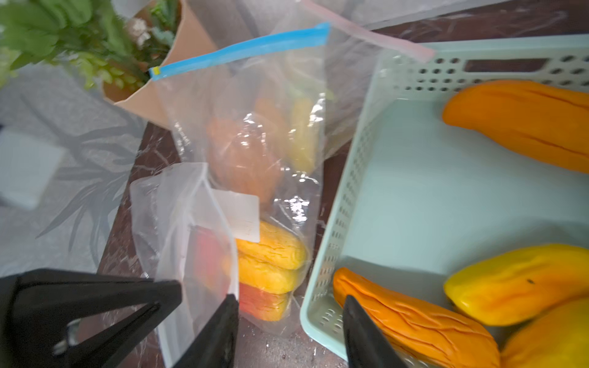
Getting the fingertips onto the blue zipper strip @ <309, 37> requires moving 1.4 cm to the right, 11.1 cm up and 11.9 cm forward.
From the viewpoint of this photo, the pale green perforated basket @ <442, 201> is 26.7 cm away.
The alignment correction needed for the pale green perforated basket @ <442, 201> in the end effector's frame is 19.9 cm to the right and 4.9 cm down.
